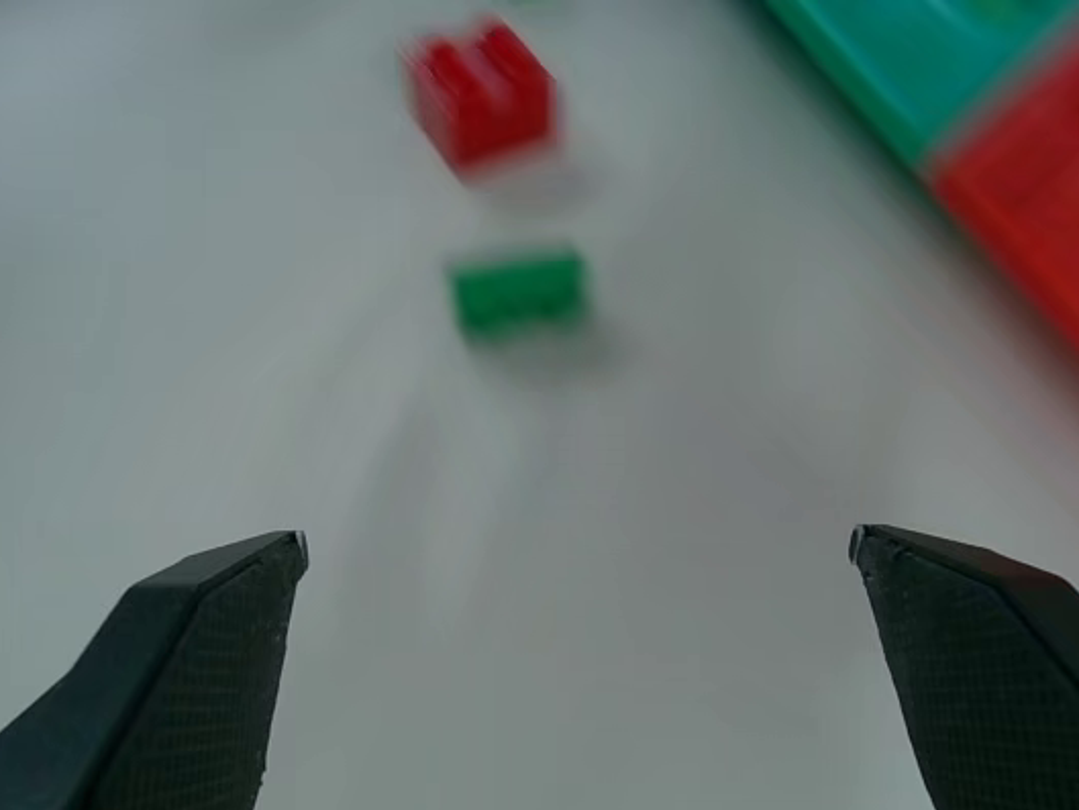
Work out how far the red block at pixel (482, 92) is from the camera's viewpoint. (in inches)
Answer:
8.3 in.
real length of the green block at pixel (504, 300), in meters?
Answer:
0.032 m.
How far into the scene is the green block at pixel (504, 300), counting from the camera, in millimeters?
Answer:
199 mm.
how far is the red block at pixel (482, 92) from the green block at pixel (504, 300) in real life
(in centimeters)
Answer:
5.9 cm.
